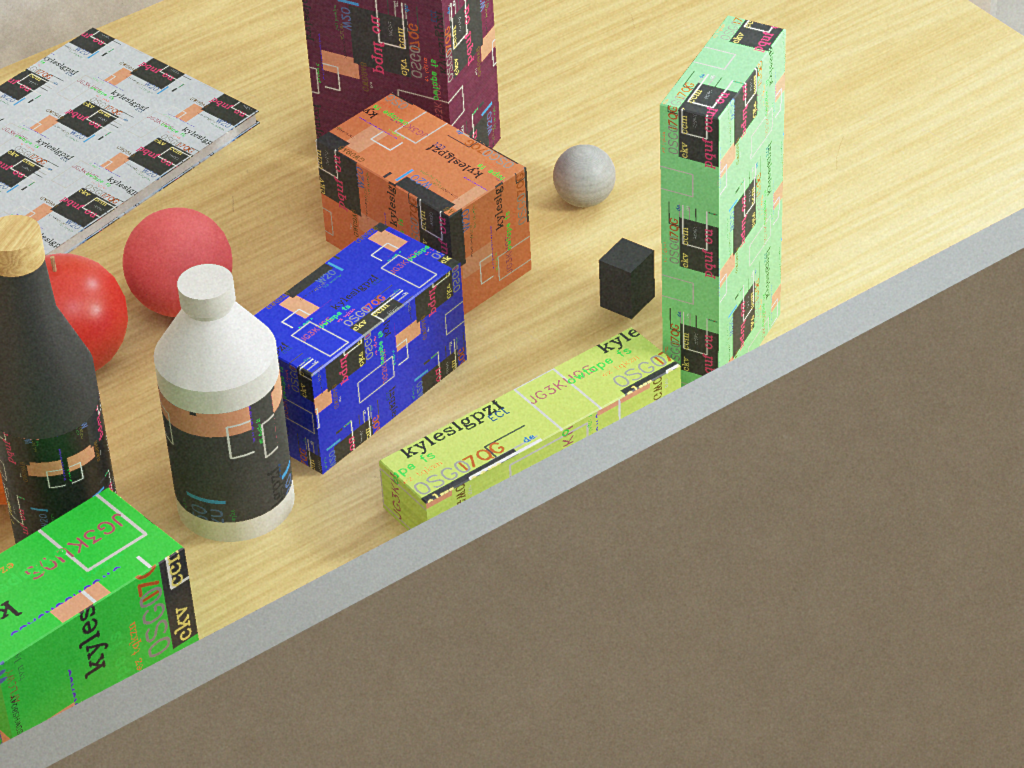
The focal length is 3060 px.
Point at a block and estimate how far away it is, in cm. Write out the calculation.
Pixel: (627, 278)
Opposite edges: (627, 239), (627, 316)
Size in the image = 316 − 239 = 77 px
Real size ≈ 4.7 cm
Depth = focal length × real size / size in the image = 3060 × 4.7 / 77 = 186.8 cm
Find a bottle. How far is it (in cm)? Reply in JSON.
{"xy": [44, 393], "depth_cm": 160.5}
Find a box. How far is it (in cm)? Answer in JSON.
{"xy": [723, 198], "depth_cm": 169.4}
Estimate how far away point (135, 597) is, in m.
1.604
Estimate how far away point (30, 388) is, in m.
1.603
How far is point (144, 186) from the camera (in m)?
1.958
